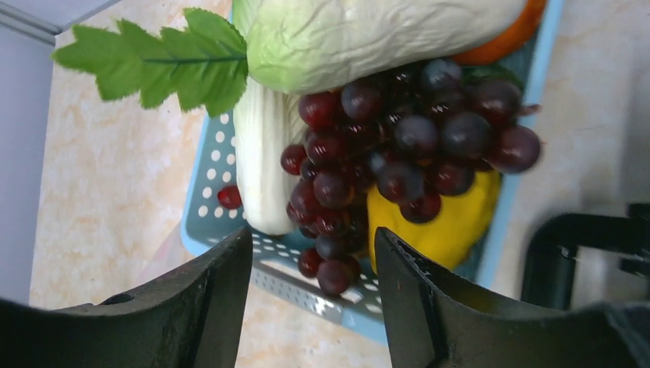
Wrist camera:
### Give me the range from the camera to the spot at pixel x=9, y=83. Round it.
23 inches

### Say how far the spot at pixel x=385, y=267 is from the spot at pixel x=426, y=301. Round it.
2 inches

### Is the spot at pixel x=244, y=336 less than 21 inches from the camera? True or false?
true

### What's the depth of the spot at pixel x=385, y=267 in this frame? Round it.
5 inches

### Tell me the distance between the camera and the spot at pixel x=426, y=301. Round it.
3 inches

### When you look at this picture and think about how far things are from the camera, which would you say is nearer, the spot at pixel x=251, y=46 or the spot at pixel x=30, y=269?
the spot at pixel x=251, y=46

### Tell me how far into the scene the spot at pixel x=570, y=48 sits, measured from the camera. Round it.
9 inches

